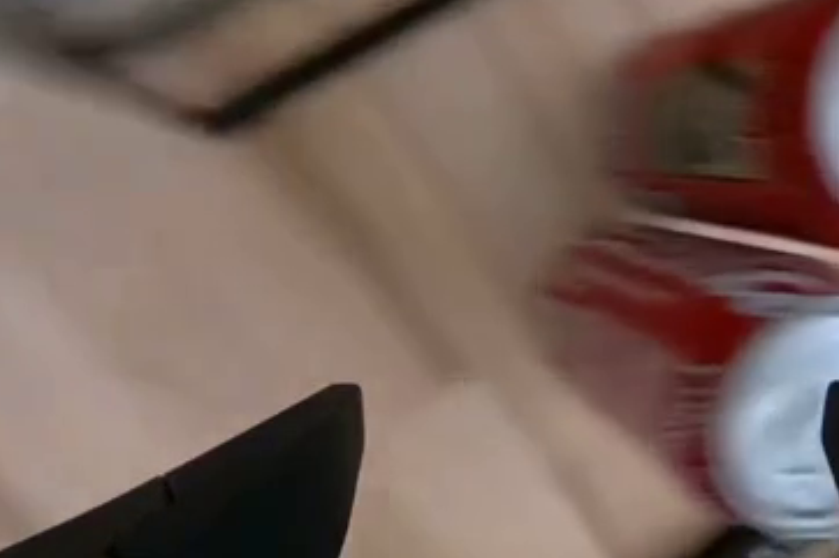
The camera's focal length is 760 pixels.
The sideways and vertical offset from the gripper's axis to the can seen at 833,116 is 5.1 cm right and 3.3 cm up.
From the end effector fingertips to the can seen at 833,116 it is 8.6 cm.
